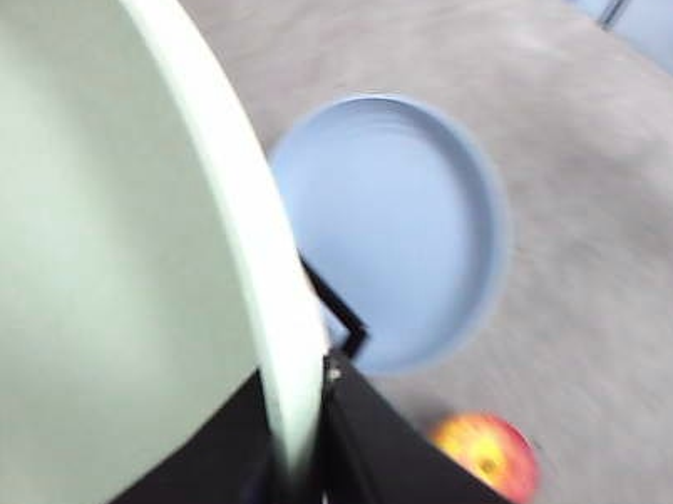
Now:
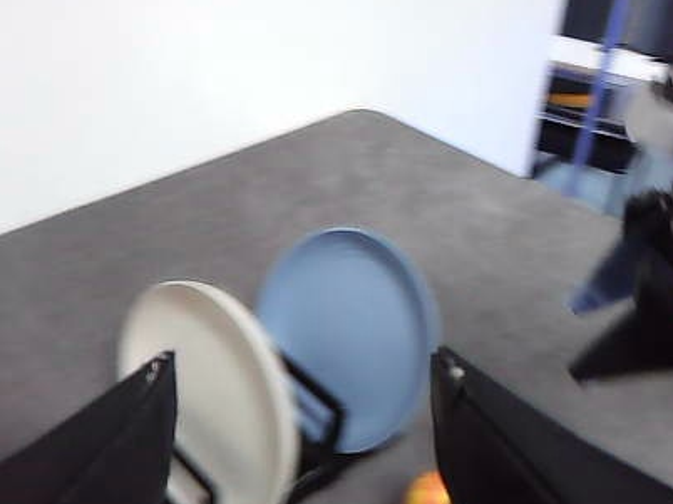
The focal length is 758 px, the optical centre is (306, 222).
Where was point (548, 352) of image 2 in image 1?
[585, 242]
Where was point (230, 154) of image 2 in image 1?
out of view
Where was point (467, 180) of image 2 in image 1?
out of view
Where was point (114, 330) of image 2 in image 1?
hidden
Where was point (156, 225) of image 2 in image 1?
hidden
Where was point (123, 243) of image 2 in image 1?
hidden
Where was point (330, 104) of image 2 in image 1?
out of view
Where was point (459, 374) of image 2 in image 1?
on the gripper
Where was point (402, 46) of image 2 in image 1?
out of view
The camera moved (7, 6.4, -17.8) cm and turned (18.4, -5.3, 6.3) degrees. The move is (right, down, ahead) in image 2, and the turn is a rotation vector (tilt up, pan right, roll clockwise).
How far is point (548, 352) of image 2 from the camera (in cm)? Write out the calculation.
In image 1: (585, 242)
Lens distortion: small
Without the rotation = (585, 242) rotated by (-18.4, 5.3, -6.3) degrees = (702, 463)
Shift in x = 702 - 548 = 154 px
Pixels from centre = 702 - 306 = 396 px
Depth = (focal length * move right - pixels from centre * move ahead) / shift = (758 * 7 - 396 * (-17.8)) / 154 = (5306 - (-7048.8)) / 154 = 12354.8 / 154 = 80.2 cm
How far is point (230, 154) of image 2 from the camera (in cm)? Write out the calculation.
In image 1: out of view, so can't triangulate
Depth: about 112.5 cm
